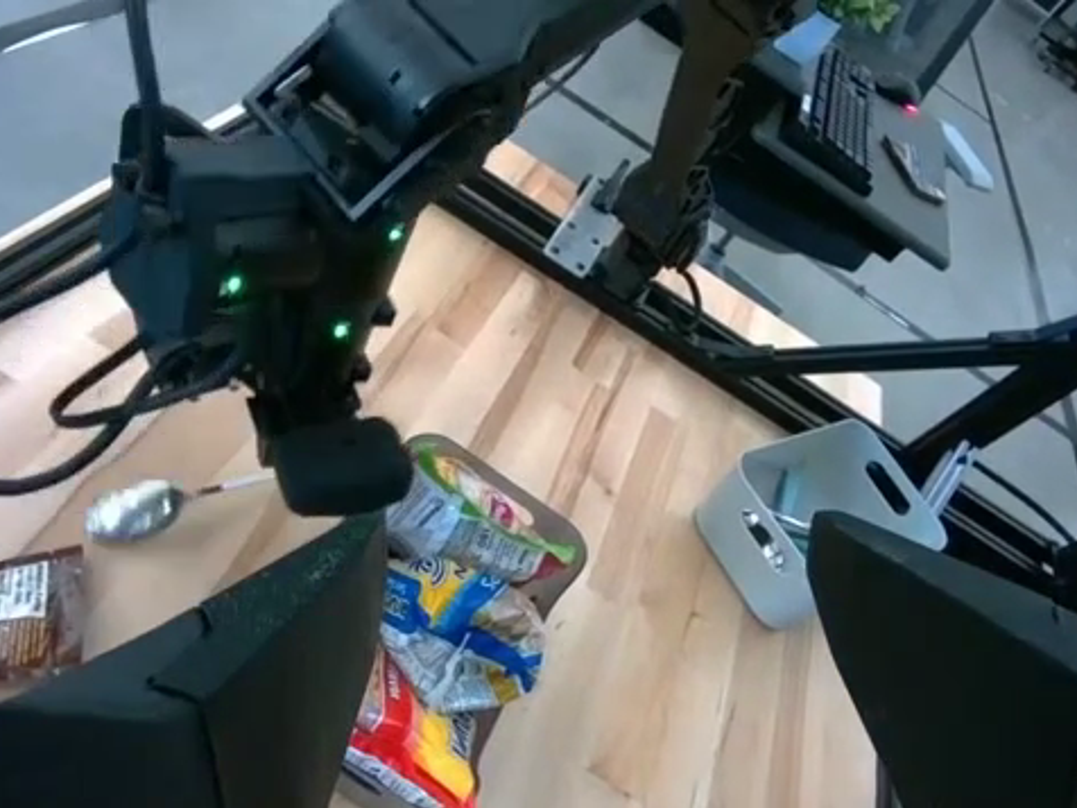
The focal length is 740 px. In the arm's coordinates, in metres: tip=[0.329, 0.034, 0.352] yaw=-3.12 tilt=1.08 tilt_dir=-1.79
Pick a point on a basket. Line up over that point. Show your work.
Basket: pixel (449, 612)
Where the gripper would land: below the picture
Gap right in the picture ≈ 0.057 m
Gap up in the picture ≈ 0.103 m
Picture right, in the arm's axes = (cos(yaw), sin(yaw)) = (cos(-3.12), sin(-3.12)) = (-1.000, -0.022)
Picture up, in the arm's axes = (-sin(yaw), cos(yaw)) = (0.022, -1.000)
Move = gap right · picture right + gap up · picture up = 0.057 · (-1.000, -0.022) + 0.103 · (0.022, -1.000) = (-0.055, -0.104) m
Goal = tip + move = (0.329, 0.034) + (-0.055, -0.104) = (0.274, -0.070) m
Length of the move = √((-0.055)² + (-0.104)²) = 0.118 m
Lined up already (within 0.02 m)? 0.118 ≥ 0.02, so no
